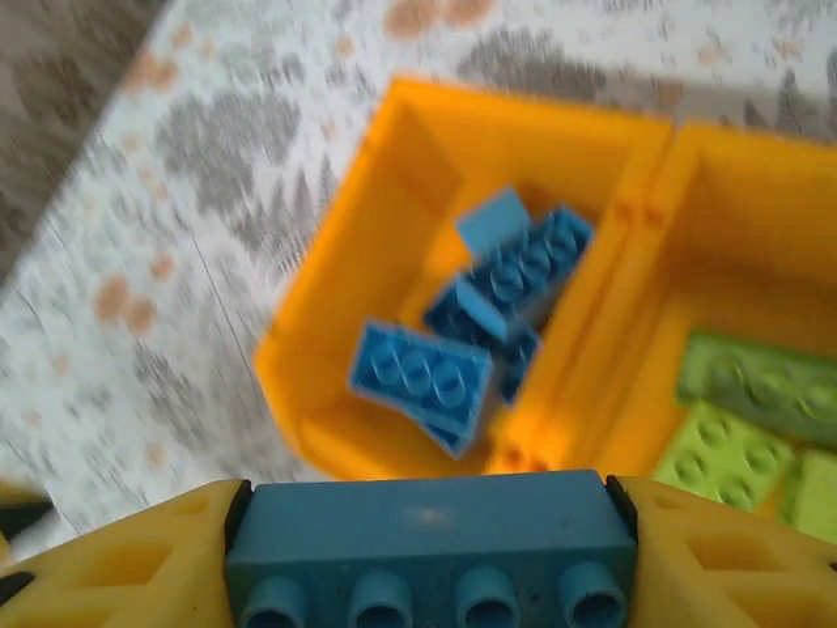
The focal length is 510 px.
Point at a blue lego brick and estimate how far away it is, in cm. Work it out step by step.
Location: (525, 548)
Opposite edges: (230, 549), (636, 549)
Size in the image = 636 − 230 = 406 px
Real size ≈ 5.5 cm
Distance = focal length × real size ÷ size in the image = 510 × 5.5 ÷ 406 = 6.9 cm
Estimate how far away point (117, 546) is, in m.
0.07
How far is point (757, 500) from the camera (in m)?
0.17
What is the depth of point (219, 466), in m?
0.31
